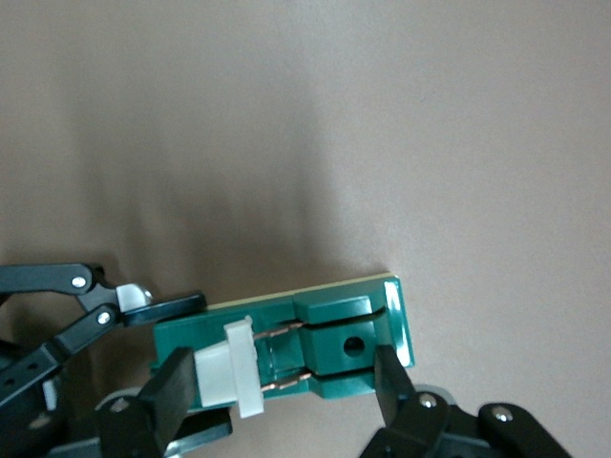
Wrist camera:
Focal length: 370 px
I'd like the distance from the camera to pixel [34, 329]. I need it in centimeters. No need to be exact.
The distance from the camera to pixel [34, 329] is 20 centimeters.
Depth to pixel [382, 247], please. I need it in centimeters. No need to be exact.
The z-distance from the camera to pixel [382, 247] is 20 centimeters.
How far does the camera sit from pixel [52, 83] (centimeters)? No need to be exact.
Pixel [52, 83] is at a depth of 20 centimeters.
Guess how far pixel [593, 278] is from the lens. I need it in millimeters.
Pixel [593, 278] sits 200 millimeters from the camera.
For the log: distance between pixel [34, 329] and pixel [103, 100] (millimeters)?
Straight-line distance, pixel [34, 329] to pixel [103, 100]: 129 millimeters.
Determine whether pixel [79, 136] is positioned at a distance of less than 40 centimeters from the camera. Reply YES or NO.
YES.
